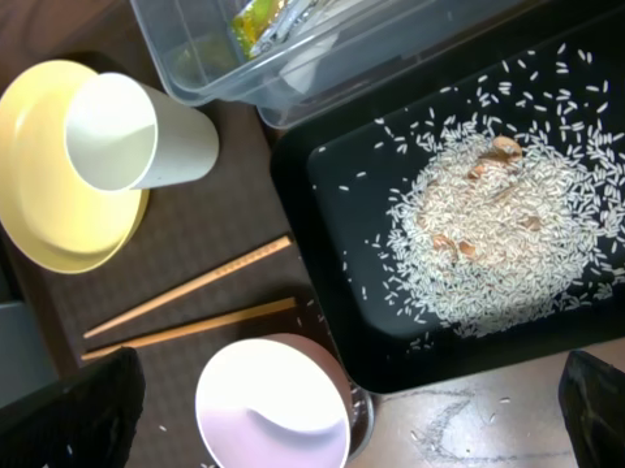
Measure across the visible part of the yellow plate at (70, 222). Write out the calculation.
Real span ≈ 18.1 cm
Edges: (18, 78), (99, 266)
Span in the image = √((99 − 18)² + (266 − 78)²) = 205 px
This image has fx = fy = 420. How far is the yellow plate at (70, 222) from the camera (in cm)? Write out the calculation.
Distance = focal length × real span / span in the image = 420 × 18.1 / 205 = 37.1 cm
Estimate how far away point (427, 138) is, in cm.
28.8
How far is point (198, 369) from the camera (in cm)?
36.7
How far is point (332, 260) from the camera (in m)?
0.314
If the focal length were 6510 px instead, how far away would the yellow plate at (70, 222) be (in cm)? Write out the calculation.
Distance = focal length × real span / span in the image = 6510 × 18.1 / 205 = 574.8 cm
